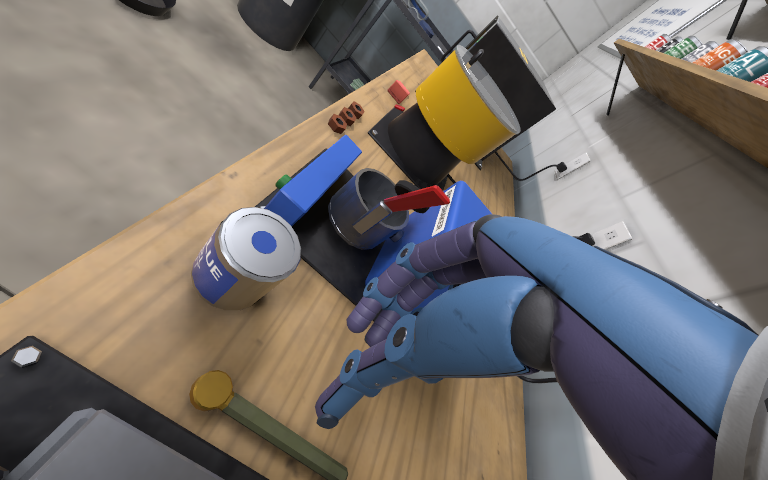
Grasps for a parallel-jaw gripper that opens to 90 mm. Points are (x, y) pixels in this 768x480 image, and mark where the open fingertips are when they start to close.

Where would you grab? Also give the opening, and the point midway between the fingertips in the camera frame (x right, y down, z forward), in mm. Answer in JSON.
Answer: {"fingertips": [[211, 225], [285, 285]], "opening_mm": 90, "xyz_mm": [-132, 17, 302]}

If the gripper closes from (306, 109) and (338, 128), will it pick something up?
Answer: No

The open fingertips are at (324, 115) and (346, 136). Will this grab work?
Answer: Yes

